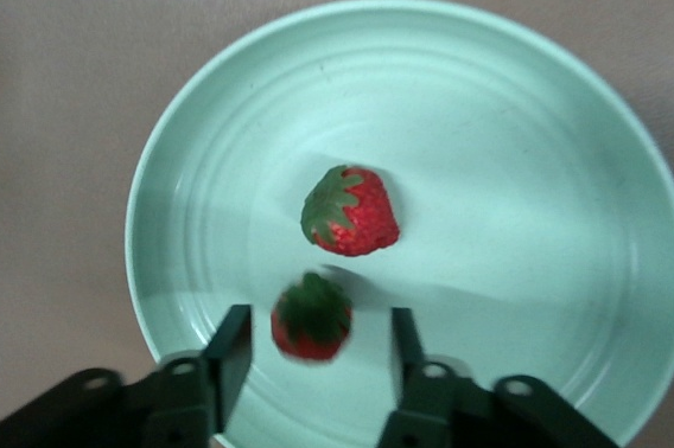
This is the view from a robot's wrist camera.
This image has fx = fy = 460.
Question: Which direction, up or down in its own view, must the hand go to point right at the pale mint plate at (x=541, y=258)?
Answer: up

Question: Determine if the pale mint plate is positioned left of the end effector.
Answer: no

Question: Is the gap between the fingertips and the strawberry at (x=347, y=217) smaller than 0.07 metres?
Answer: yes

